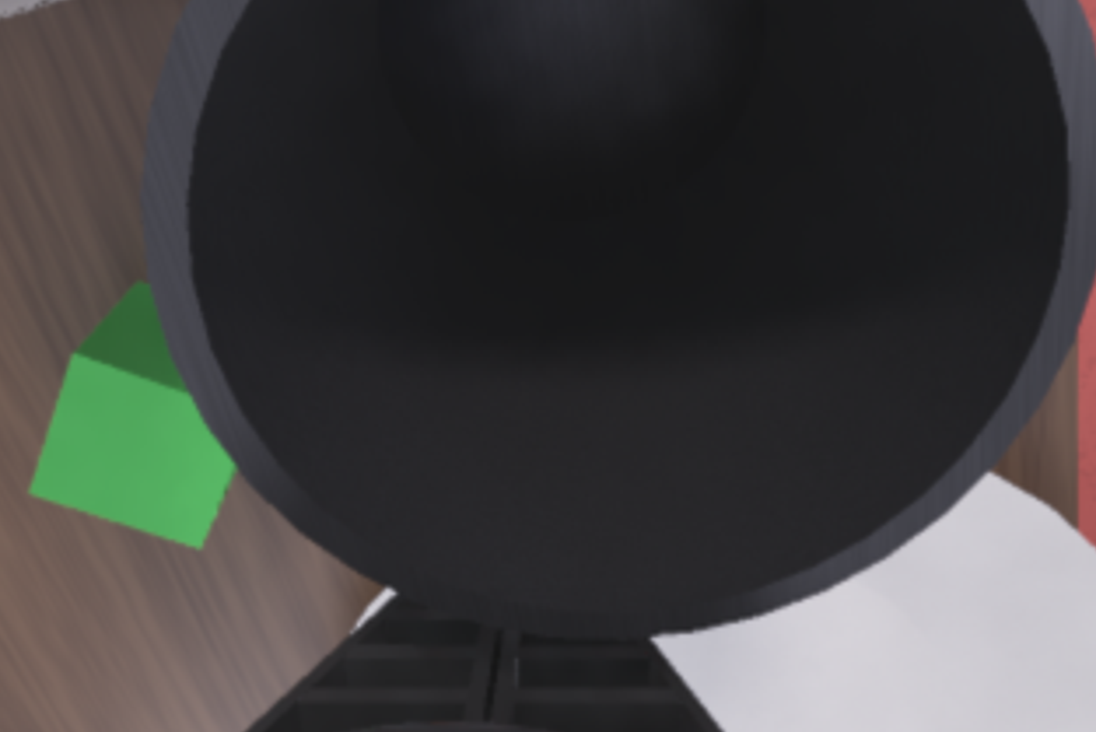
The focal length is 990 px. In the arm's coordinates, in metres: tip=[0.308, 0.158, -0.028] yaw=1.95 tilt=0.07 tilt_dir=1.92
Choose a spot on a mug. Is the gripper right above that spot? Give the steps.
Mug: at (618, 131)
Spot straight below the gripper: (521, 337)
Gap right in the picture ~ 0.018 m
Gap up in the picture ~ 0.040 m
Picture right, in the arm's axes = (cos(yaw), sin(yaw)) = (cos(1.95), sin(1.95)) = (-0.370, 0.929)
Picture up, in the arm's axes = (-sin(yaw), cos(yaw)) = (-0.929, -0.370)
Move = gap right * picture right + gap up * picture up = 0.018 * (-0.370, 0.929) + 0.040 * (-0.929, -0.370) = (-0.044, 0.002) m
Goal = tip + move = (0.308, 0.158) + (-0.044, 0.002) = (0.264, 0.160) m
Distance to move = sqrt((-0.044)**2 + 0.002**2) = 0.044 m
Lined up (within 0.02 m)? 0.044 >= 0.02, so no
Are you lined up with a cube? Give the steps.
Cube: at (134, 432)
Spot straight below the gripper: (521, 337)
Gap right in the picture ~ -0.062 m
Gap up in the picture ~ -0.001 m
Picture right, in the arm's axes = (cos(yaw), sin(yaw)) = (cos(1.95), sin(1.95)) = (-0.370, 0.929)
Picture up, in the arm's axes = (-sin(yaw), cos(yaw)) = (-0.929, -0.370)
Move = gap right * picture right + gap up * picture up = -0.062 * (-0.370, 0.929) + (-0.001) * (-0.929, -0.370) = (0.024, -0.057) m
Goal = tip + move = (0.308, 0.158) + (0.024, -0.057) = (0.332, 0.101) m
Distance to move = sqrt(0.024**2 + (-0.057)**2) = 0.062 m
Lined up (within 0.02 m)? 0.062 >= 0.02, so no
